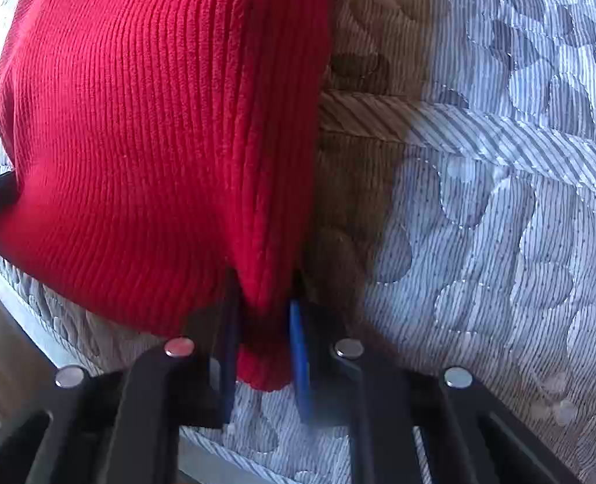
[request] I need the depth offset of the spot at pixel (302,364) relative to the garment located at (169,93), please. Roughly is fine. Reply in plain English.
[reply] Approximately -1 in.
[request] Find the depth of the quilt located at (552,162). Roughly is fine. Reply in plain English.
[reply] Around 4 in.
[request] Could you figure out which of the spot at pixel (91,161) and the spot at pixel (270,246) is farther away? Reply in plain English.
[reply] The spot at pixel (91,161), I'd say.
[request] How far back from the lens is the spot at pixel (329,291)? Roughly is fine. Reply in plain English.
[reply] The spot at pixel (329,291) sits about 5 in away.
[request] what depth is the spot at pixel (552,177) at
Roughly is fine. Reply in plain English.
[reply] I'd say 4 in.
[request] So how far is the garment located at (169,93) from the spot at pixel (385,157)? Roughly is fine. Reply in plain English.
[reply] Just about 3 in.
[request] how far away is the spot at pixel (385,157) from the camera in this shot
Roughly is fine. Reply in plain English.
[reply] Close to 4 in.
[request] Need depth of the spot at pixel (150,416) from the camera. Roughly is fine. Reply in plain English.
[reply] 2 in from the camera.
